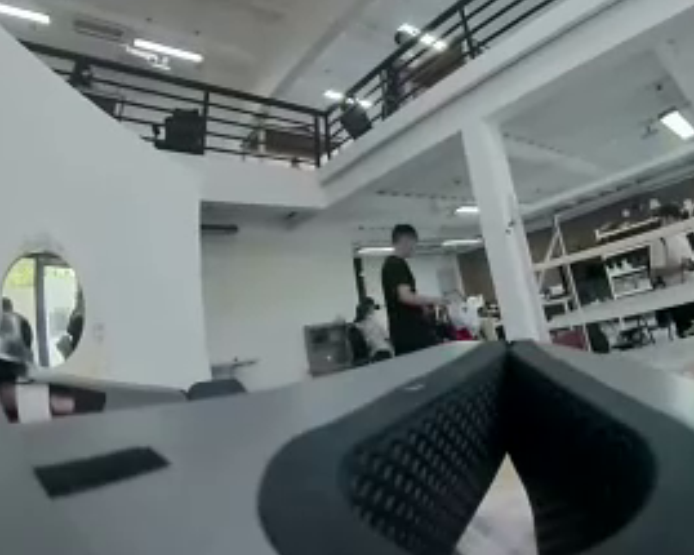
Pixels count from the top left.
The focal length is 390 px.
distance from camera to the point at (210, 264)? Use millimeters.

5327

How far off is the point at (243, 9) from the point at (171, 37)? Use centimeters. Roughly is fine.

168

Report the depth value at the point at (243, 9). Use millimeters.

6028

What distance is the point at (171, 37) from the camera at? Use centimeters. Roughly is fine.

673

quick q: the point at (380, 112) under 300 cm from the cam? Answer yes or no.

No

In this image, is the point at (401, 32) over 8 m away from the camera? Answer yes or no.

No

